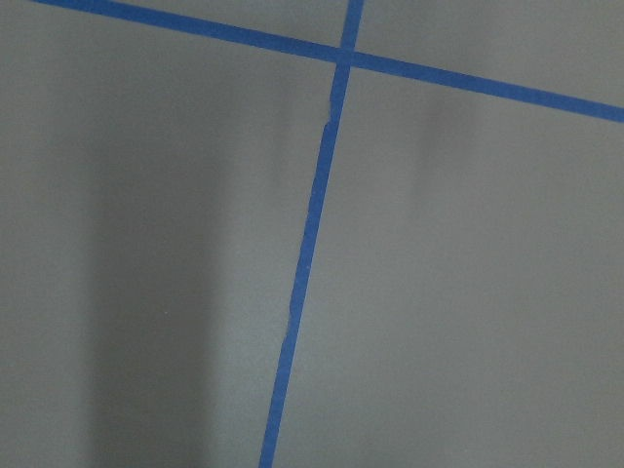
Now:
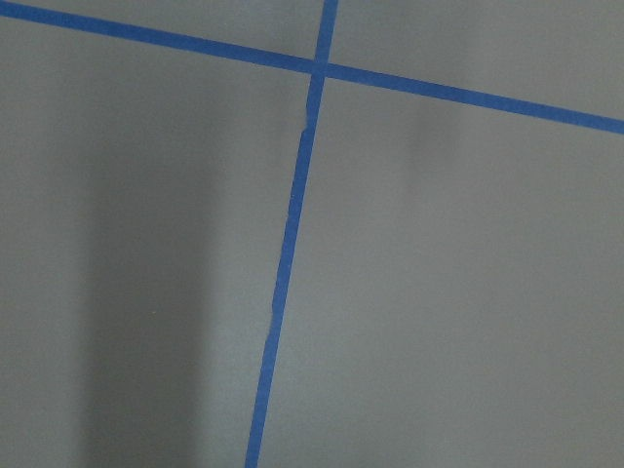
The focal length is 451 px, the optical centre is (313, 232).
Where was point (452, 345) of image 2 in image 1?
[476, 351]
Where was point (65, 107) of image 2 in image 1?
[73, 95]
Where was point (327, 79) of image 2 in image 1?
[352, 69]
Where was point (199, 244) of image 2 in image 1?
[214, 242]
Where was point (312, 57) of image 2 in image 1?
[338, 44]
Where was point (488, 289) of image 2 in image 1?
[516, 293]
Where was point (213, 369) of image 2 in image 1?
[226, 372]
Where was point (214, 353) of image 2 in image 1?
[228, 356]
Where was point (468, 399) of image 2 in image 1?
[490, 406]
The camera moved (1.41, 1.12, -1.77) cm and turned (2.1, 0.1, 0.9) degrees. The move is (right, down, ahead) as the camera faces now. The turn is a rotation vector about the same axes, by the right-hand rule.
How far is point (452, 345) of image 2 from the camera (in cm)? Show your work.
Match in image 1: (476, 351)
Lens distortion: small
Corrected for the turn = (476, 351) rotated by (-2.1, -0.1, -0.9) degrees = (479, 366)
Shift in x = 479 - 452 = 27 px
Pixels from centre = 479 - 313 = 166 px
Depth = (focal length × move right - pixels from centre × move ahead) / shift = (451 × 1.41 - 166 × (-1.77)) / 27 = (635.91 - (-293.82)) / 27 = 929.73 / 27 = 34.4 cm
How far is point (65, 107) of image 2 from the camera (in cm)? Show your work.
Match in image 1: (73, 95)
Lens distortion: small
Corrected for the turn = (73, 95) rotated by (-2.1, -0.1, -0.9) degrees = (72, 116)
Shift in y = 116 - 107 = 9 px, too small to triangulate
Estimated depth ≈ 31.4 cm
